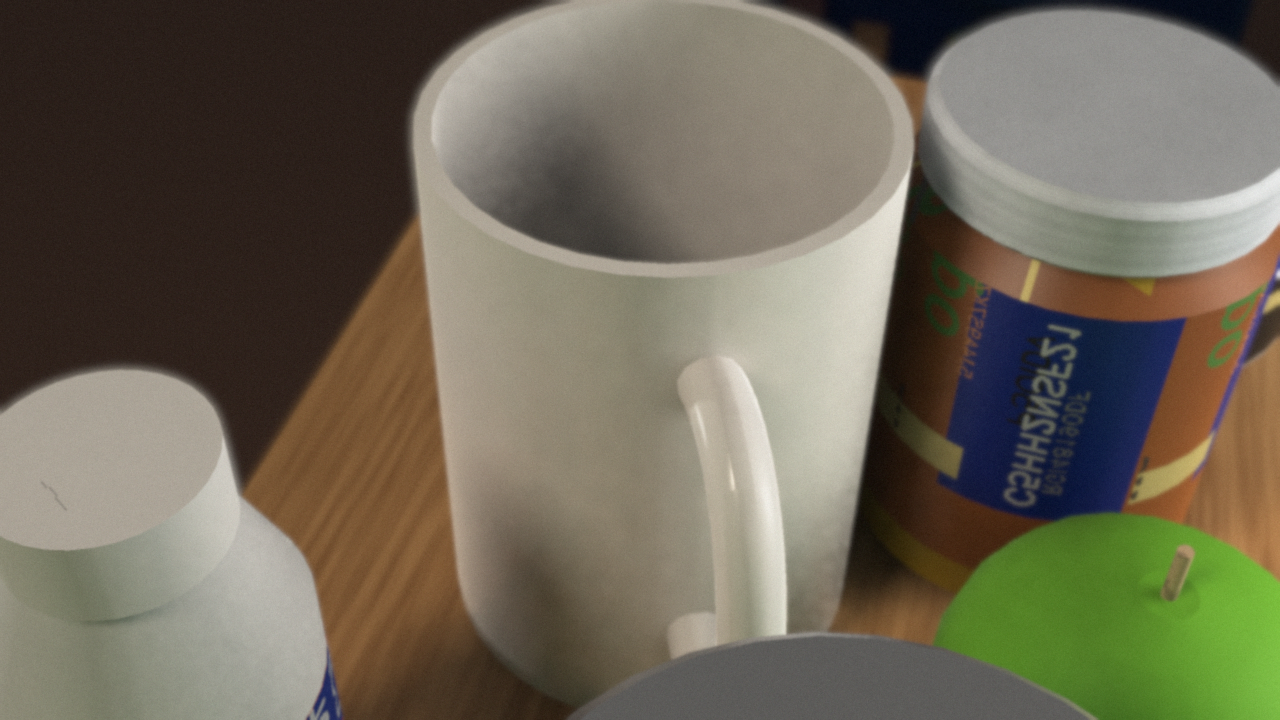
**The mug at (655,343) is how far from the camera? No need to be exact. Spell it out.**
twenty-two centimetres

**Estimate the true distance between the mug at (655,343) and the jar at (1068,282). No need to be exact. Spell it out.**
seven centimetres

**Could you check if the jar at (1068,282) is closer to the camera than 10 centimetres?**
no

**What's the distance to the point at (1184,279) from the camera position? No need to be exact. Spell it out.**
twenty-five centimetres

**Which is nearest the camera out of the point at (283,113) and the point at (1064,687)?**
the point at (1064,687)

